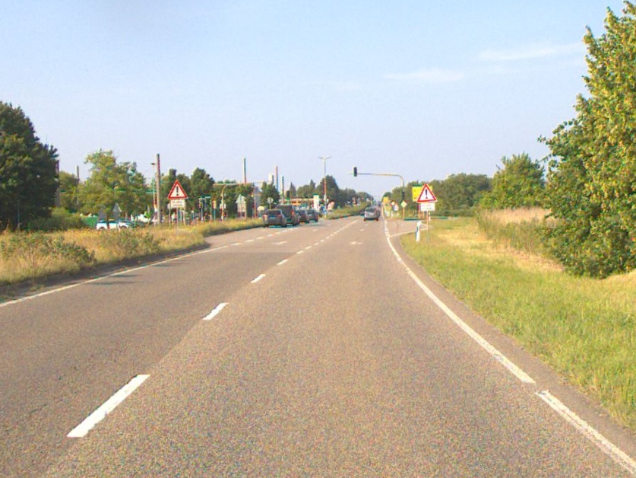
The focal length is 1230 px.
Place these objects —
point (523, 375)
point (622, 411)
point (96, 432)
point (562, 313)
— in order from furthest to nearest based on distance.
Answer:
point (562, 313), point (523, 375), point (622, 411), point (96, 432)

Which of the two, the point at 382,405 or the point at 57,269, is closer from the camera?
the point at 382,405

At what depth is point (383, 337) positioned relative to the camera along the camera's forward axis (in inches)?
571

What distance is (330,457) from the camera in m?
7.66

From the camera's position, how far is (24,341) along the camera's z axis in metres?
14.1

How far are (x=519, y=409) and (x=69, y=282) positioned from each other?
16756mm

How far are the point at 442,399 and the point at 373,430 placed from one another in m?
1.58

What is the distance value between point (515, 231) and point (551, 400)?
41.6m

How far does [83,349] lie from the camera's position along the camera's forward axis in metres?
13.3

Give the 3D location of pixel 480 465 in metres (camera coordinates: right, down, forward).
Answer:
(0.99, 1.30, 7.44)

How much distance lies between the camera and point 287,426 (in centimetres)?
871

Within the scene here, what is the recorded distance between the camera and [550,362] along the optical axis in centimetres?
1230

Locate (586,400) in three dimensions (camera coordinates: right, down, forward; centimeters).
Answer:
(220, 126, 1004)

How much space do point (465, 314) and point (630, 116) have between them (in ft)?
30.9

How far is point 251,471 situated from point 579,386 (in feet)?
14.5

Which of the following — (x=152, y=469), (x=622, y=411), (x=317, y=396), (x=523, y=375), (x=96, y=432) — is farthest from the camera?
(x=523, y=375)

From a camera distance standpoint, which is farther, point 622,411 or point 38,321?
point 38,321

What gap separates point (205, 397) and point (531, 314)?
6903mm

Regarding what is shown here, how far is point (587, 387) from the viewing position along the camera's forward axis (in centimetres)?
1053

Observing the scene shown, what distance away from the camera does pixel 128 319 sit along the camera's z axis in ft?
55.7

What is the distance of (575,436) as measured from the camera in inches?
329

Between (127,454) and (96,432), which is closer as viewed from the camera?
(127,454)

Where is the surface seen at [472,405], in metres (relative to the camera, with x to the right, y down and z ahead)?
(1.22, 1.25, 9.73)
